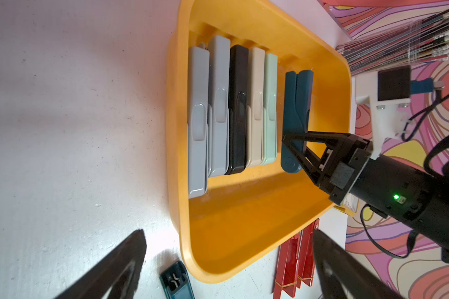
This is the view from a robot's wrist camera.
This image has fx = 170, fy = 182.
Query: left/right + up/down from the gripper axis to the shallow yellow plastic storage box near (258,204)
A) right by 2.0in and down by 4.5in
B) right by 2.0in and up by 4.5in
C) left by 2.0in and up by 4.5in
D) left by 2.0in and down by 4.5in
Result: A)
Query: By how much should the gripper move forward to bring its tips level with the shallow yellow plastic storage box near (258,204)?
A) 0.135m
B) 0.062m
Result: A)
